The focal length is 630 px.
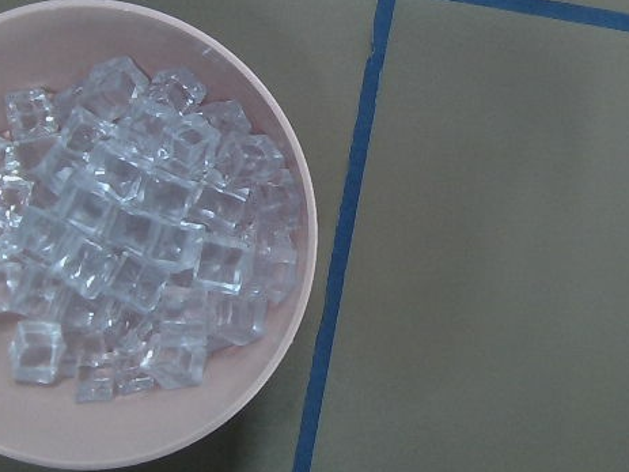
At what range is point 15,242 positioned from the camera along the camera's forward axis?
32.4 cm

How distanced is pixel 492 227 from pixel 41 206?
24.2 centimetres

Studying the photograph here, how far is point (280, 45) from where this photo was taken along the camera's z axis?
36.2 centimetres

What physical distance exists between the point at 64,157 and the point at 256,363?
141mm

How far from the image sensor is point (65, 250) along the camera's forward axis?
1.052 ft

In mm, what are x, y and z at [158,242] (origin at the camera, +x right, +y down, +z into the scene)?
(-77, 3, 315)

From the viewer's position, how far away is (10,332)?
0.335m

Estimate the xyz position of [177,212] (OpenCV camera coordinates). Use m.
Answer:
(-0.067, -0.011, 0.313)

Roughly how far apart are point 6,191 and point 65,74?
0.067 meters

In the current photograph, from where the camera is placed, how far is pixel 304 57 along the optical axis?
0.362 meters

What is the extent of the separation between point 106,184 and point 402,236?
0.532ft

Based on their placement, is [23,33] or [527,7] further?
[527,7]

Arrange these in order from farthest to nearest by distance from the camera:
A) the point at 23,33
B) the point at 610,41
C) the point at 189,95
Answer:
the point at 610,41 → the point at 189,95 → the point at 23,33

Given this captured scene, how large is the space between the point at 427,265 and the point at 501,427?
0.104 meters

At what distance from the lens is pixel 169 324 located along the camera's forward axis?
324mm

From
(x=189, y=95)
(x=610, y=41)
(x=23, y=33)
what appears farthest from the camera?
(x=610, y=41)

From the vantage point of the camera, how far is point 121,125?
31.7 centimetres

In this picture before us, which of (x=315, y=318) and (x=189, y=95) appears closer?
(x=189, y=95)

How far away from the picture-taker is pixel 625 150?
0.350 m

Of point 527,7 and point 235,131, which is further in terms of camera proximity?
point 527,7

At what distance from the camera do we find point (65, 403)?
1.068 feet

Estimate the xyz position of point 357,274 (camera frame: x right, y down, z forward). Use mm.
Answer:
(25, 22, 365)

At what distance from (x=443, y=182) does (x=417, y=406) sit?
0.428 ft
